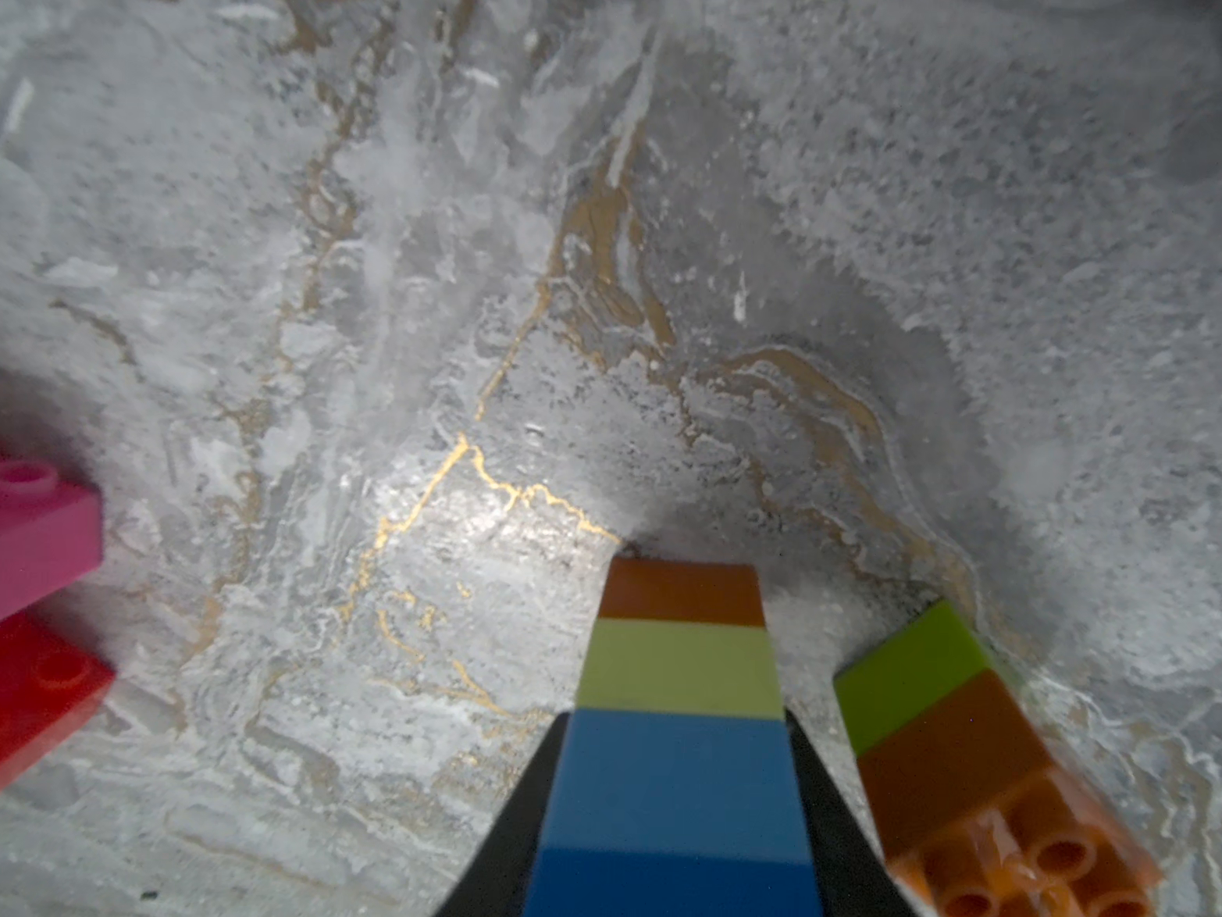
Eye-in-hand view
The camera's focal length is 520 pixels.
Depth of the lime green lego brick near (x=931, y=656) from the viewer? Its depth is about 9.6 centimeters.
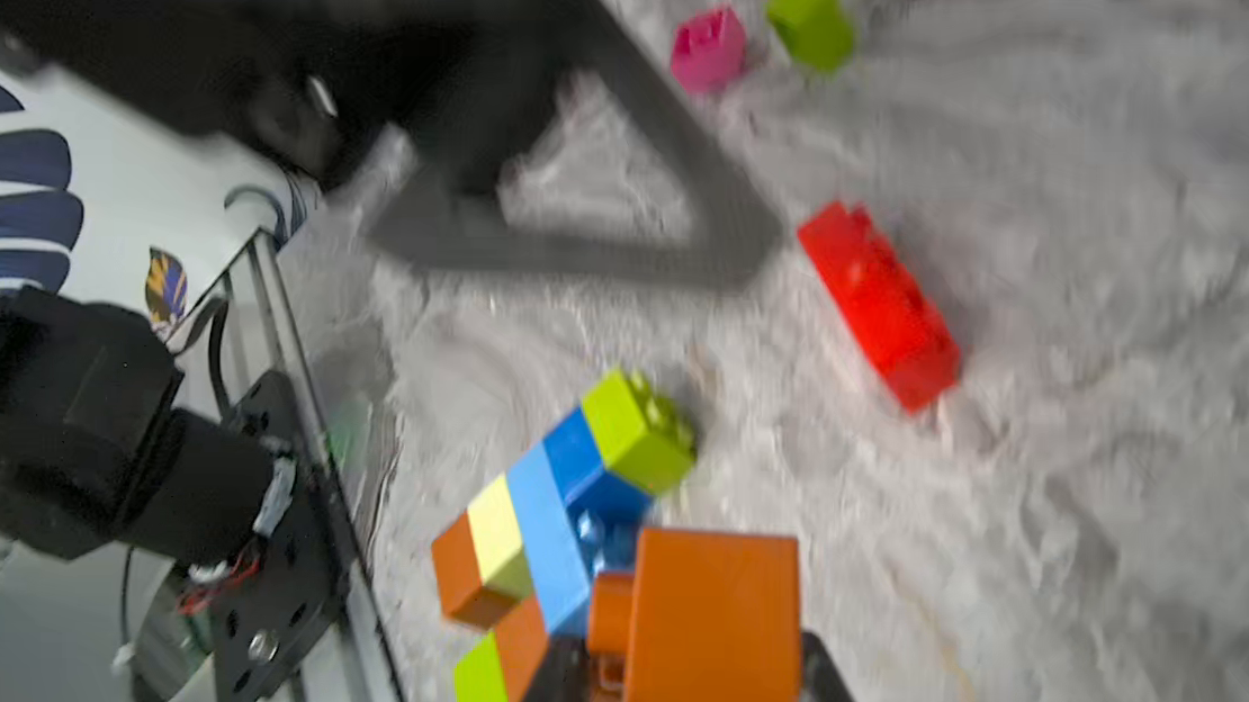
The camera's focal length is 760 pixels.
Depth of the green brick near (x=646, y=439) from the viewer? Its depth is about 25.7 centimeters.
